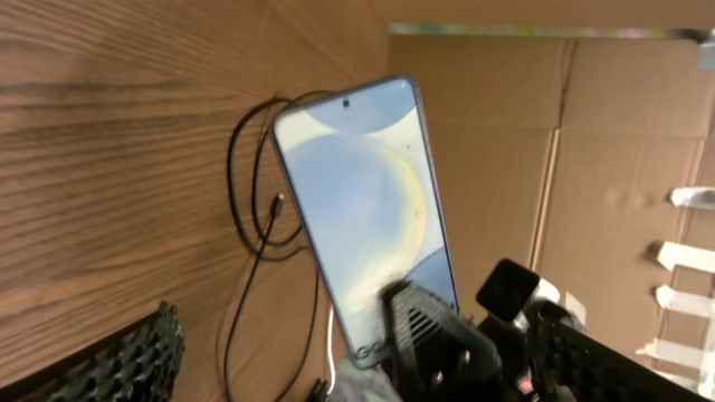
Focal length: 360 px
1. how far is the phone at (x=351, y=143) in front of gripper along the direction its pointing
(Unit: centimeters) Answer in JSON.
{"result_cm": 9.9}
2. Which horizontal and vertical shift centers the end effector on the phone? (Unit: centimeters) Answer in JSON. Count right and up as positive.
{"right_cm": -0.3, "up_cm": 2.0}
